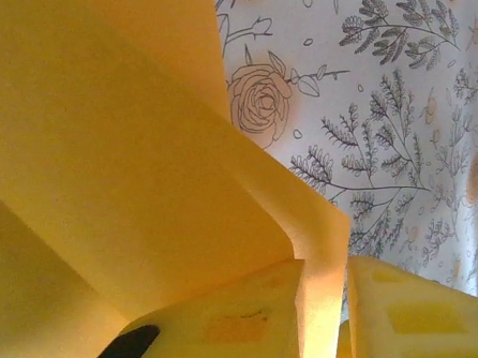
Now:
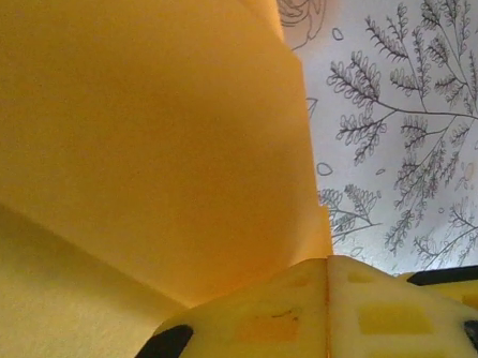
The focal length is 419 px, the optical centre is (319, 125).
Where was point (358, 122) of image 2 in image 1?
hidden
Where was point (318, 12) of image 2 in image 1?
[282, 119]
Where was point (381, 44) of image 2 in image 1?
[334, 137]
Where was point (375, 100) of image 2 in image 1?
[328, 182]
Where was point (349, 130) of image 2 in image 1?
hidden
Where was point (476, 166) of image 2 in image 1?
[419, 229]
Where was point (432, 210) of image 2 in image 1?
hidden
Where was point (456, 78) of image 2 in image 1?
[401, 157]
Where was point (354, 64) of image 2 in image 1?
[310, 156]
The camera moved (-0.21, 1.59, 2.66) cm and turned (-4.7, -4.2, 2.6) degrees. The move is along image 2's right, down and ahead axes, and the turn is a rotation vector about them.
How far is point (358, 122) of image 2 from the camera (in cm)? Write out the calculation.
In image 1: hidden, so can't triangulate
Estimated depth ≈ 12.5 cm
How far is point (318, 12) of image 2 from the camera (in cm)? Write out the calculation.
In image 1: (282, 119)
Lens distortion: small
Corrected for the turn = (282, 119) rotated by (4.7, 4.2, -2.6) degrees = (312, 86)
Parallax in y = 86 − 12 = 74 px
Pixels from centre = 86 − 125 = -39 px
Depth = (focal length × move down − pixels from centre × move ahead) / parallax = (419 × 1.59 − (-39) × 2.66) / 74 = (666.21 − (-103.74)) / 74 = 769.95 / 74 = 10.4 cm
